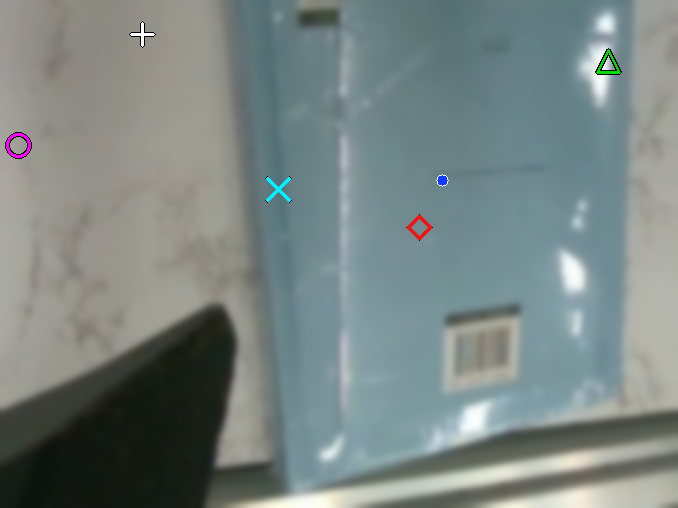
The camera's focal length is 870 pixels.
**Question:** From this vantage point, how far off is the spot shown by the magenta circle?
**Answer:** 273 mm

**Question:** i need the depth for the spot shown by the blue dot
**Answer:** 307 mm

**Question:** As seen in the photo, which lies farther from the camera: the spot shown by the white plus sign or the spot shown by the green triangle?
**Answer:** The spot shown by the green triangle

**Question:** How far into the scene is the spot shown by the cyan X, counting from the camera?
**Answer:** 293 mm

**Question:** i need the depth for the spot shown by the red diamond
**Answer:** 310 mm

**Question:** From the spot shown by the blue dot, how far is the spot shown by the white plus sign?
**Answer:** 110 mm

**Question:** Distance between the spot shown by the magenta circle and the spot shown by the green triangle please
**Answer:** 204 mm

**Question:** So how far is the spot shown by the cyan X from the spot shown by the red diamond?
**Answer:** 53 mm

